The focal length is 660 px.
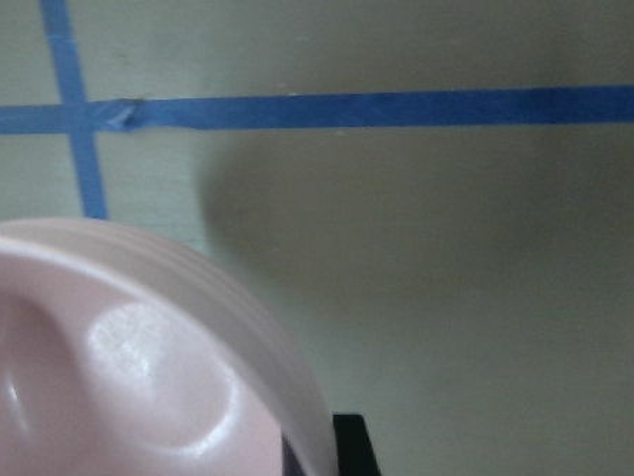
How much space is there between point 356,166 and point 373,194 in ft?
0.03

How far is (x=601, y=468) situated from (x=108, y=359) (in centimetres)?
15.5

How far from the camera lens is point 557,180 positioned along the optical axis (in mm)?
187

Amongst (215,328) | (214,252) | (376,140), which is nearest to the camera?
(215,328)

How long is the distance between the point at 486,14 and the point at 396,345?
104 millimetres

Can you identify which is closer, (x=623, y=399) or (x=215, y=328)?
(x=215, y=328)

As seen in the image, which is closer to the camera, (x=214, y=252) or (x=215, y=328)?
(x=215, y=328)

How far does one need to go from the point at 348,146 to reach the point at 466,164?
0.113 ft

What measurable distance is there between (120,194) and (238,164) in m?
0.04

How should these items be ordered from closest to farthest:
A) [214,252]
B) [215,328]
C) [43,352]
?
[215,328]
[43,352]
[214,252]

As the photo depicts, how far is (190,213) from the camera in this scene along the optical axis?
218 millimetres

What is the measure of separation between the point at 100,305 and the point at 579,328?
13.7 cm

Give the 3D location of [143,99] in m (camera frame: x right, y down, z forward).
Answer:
(-0.055, -0.044, 0.207)

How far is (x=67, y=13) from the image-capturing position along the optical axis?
20.3 cm

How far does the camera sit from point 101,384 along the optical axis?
17.7 centimetres

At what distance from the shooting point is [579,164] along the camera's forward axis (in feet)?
0.60

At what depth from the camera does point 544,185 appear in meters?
0.19

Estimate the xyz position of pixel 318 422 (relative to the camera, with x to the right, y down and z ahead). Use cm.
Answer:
(0.0, 3.5, 12.5)

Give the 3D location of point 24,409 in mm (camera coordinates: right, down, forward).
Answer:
(-76, 45, 170)

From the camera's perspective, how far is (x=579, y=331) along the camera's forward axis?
0.20 meters

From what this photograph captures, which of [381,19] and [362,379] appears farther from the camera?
[362,379]

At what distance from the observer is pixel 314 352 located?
22.4 centimetres

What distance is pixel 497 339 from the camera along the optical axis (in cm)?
20.7
